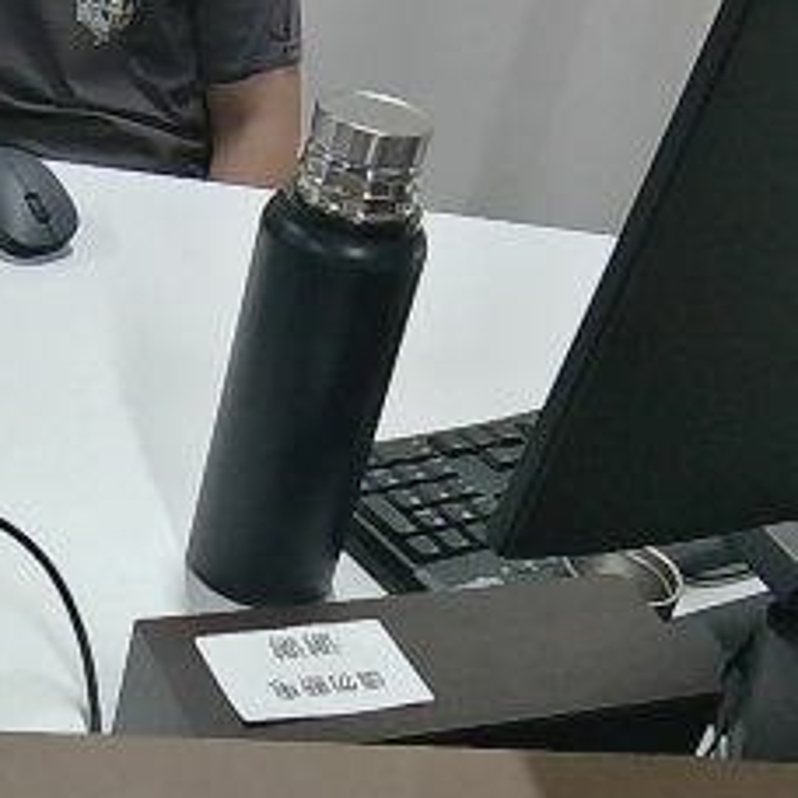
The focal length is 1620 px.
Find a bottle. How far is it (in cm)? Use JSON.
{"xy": [341, 250], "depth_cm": 64.0}
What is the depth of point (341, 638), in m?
0.622
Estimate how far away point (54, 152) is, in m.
1.313
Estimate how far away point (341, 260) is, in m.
0.641
